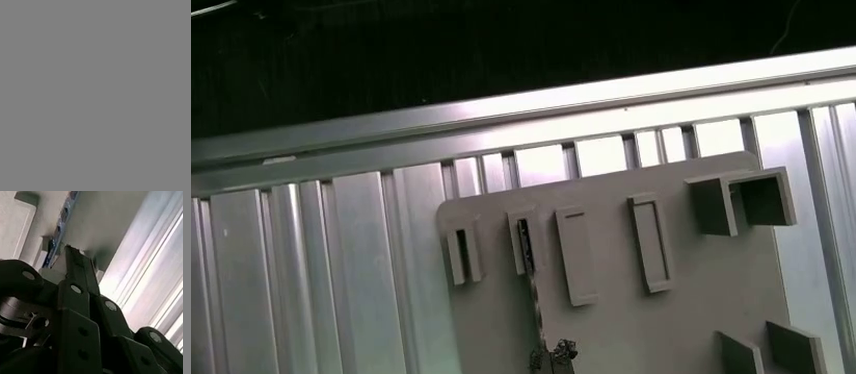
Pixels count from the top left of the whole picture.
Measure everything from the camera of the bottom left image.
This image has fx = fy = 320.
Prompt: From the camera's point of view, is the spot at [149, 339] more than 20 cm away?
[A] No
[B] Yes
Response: [A]

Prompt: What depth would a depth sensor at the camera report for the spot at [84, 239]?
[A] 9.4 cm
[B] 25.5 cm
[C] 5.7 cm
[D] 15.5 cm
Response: [B]

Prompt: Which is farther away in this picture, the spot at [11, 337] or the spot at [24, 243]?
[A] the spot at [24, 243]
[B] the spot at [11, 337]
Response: [A]

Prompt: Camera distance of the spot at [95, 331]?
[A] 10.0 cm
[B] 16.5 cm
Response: [A]

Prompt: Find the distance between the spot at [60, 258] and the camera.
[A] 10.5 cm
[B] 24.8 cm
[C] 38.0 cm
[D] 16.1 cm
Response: [D]

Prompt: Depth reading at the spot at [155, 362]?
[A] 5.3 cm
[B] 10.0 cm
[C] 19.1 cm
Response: [B]

